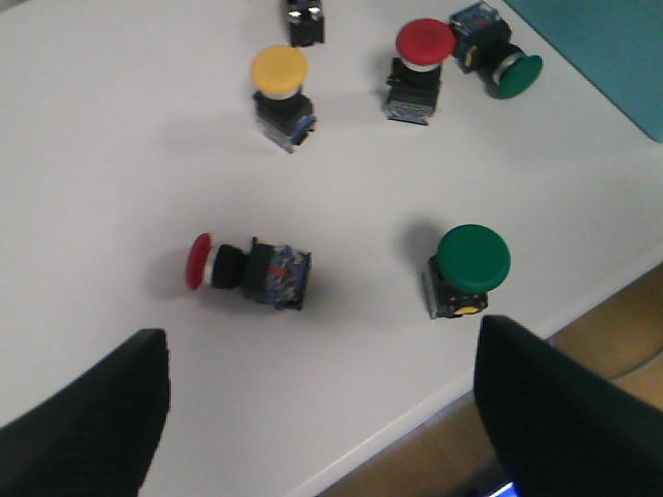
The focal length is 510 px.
camera depth of the point at (47, 475) (mm): 64
closest between the point at (549, 96) and the point at (526, 284): point at (526, 284)
camera range to the point at (282, 181) (mm): 380
sensor-to-point at (644, 187) distance (mm): 363
the point at (572, 202) distance from viewpoint (mm): 361
the point at (12, 353) distance from viewpoint (mm): 336
